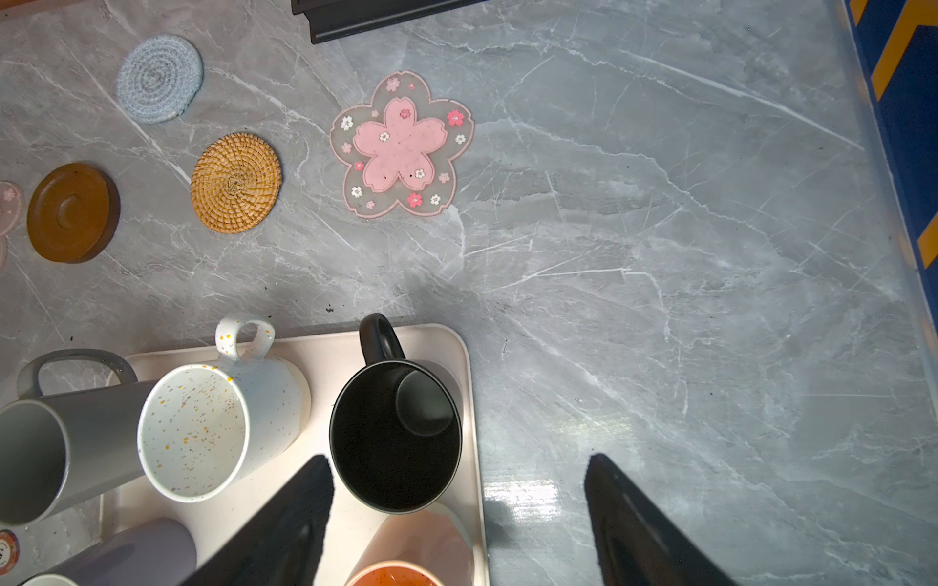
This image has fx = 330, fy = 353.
### Robot: what's my move to the rattan coaster near (236, 177) in my own frame, on all axes?
23.8 centimetres left; 2.2 centimetres up; 31.3 centimetres forward

### Robot: what's my move to the pink flower coaster near (398, 139) in my own frame, on all axes?
5.7 centimetres left; 5.8 centimetres up; 31.4 centimetres forward

### Find the left/right offset of the tray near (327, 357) relative to the tips of the gripper.
12.6 centimetres left

### How far ahead along the tool axis is the tray from the TCP?
approx. 20.1 centimetres

### Fingertips to the black mug, what's the distance?
approx. 21.9 centimetres

